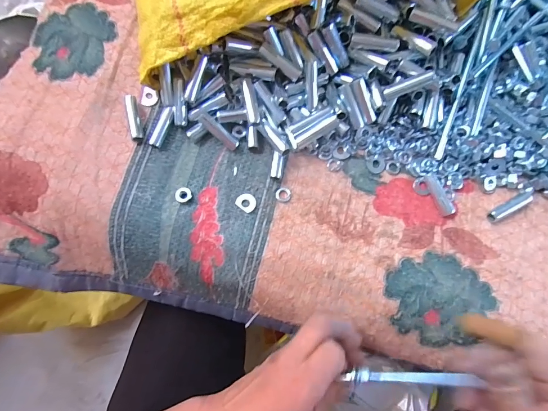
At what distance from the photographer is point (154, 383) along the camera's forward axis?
0.410 meters

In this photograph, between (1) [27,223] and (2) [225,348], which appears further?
(2) [225,348]

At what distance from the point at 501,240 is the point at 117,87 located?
0.390 metres

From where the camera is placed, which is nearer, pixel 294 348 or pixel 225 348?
pixel 294 348

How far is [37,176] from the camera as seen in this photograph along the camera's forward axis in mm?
283

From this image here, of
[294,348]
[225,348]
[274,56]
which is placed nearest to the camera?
[294,348]

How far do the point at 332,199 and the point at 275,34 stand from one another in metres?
0.158

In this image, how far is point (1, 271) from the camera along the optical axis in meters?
0.296

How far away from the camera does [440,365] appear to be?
0.968 feet

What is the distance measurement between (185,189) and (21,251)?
0.561ft

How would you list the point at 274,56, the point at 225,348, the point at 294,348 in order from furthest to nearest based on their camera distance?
the point at 225,348
the point at 274,56
the point at 294,348

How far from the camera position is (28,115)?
0.968 feet

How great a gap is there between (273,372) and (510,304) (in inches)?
8.55

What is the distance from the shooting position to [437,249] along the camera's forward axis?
29.7 centimetres

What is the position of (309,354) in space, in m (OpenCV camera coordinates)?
(0.026, 0.112, 0.239)

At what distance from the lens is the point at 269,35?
0.281 m

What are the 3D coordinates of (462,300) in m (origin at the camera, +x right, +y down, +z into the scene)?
(0.167, 0.084, 0.282)

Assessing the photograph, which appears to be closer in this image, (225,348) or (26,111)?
(26,111)

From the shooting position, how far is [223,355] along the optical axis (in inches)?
19.02

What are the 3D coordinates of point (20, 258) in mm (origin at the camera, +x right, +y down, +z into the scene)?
(-241, 50, 302)

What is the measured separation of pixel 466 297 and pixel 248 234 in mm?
202

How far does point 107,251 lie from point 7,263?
0.093 meters

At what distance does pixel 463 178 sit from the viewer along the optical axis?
31.5 cm
